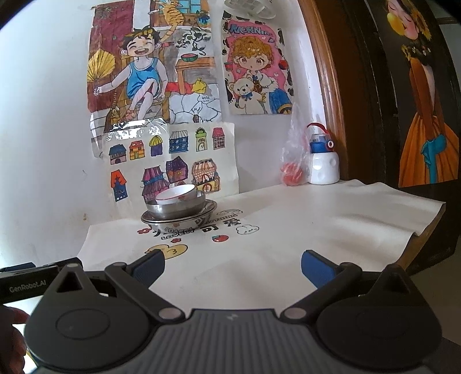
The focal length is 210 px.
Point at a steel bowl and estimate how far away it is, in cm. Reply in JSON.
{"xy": [186, 208], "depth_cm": 39.3}
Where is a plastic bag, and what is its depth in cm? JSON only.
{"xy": [295, 152], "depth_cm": 61.2}
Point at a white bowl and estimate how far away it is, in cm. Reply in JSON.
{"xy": [189, 194], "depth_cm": 40.3}
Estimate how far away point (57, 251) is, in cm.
44.3
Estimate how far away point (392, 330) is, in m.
0.038
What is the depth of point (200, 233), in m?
0.385
